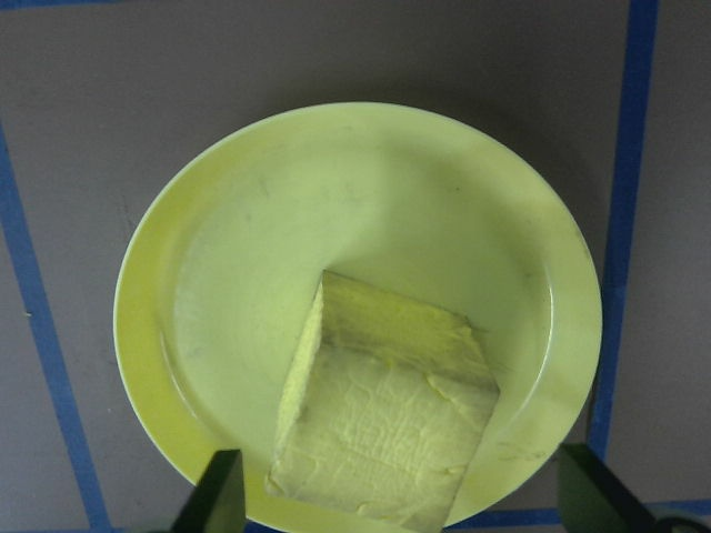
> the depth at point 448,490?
16.8 cm
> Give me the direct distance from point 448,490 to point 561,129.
13.5 cm
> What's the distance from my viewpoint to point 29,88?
18.5 cm
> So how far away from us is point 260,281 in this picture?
20.7 cm
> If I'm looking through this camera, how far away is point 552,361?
21.4 cm
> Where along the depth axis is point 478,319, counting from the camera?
21.2 cm
